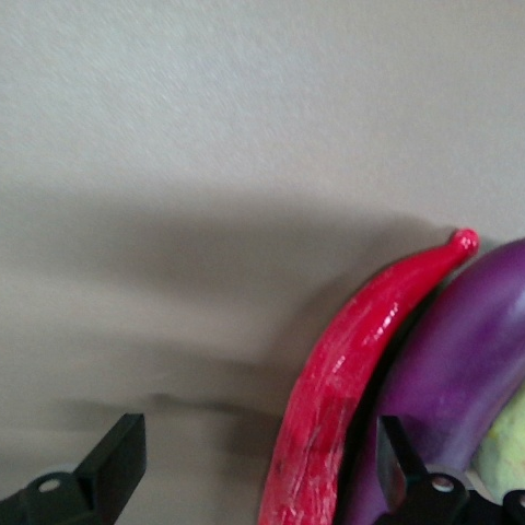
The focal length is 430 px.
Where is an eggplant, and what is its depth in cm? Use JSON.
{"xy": [490, 325], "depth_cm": 13.4}
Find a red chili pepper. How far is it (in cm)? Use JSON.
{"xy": [330, 385], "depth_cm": 15.3}
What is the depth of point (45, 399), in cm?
15.7
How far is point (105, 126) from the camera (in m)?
0.136
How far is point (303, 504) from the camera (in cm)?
16.3
